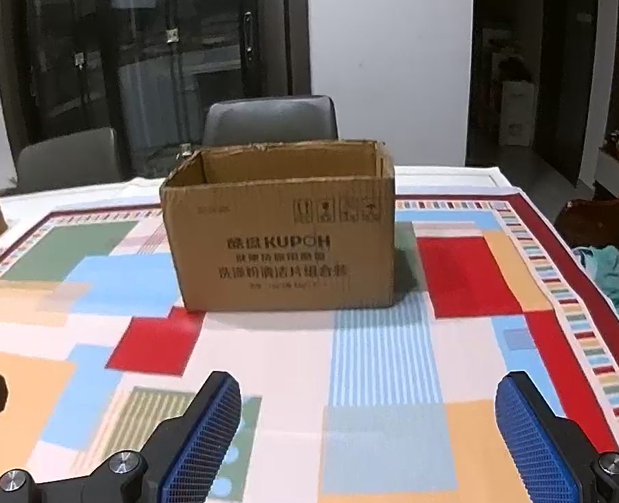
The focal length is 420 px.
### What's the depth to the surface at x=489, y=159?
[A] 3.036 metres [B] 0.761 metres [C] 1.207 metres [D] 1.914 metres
[A]

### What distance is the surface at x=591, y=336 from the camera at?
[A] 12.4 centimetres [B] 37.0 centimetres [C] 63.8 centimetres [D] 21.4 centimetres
[B]

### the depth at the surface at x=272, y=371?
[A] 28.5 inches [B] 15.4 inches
[B]

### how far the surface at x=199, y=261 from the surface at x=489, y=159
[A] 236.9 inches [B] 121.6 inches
[B]

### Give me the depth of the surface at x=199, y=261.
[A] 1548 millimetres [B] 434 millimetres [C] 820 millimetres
[B]

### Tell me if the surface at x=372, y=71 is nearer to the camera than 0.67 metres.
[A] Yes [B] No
[B]

